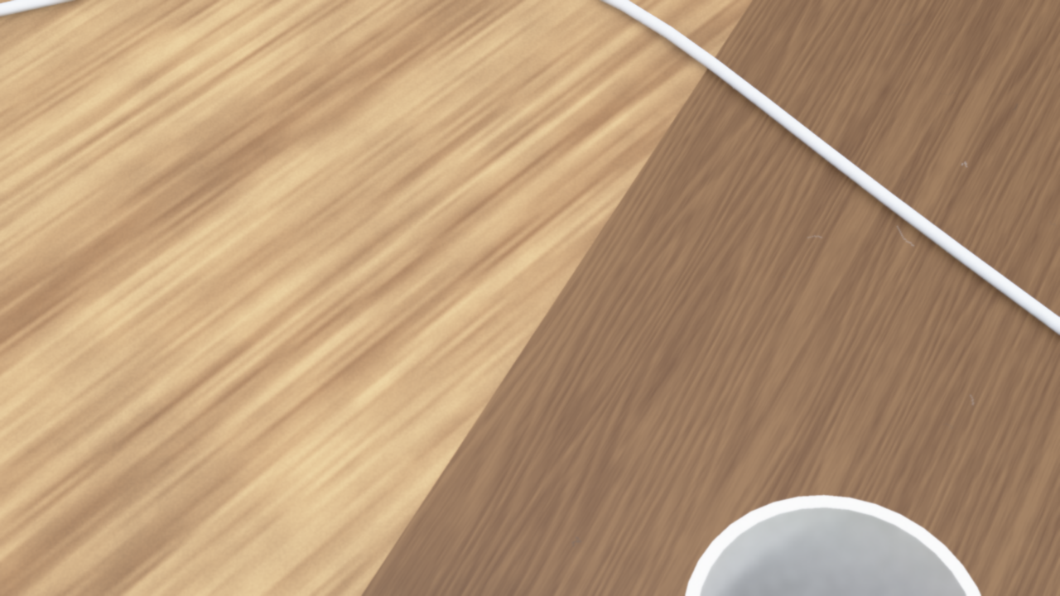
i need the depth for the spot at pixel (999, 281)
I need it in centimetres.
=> 55.0 centimetres
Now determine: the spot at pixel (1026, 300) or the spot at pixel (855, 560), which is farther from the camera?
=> the spot at pixel (1026, 300)
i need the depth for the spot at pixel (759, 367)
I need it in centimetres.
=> 53.4 centimetres
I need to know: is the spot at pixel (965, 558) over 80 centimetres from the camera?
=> no
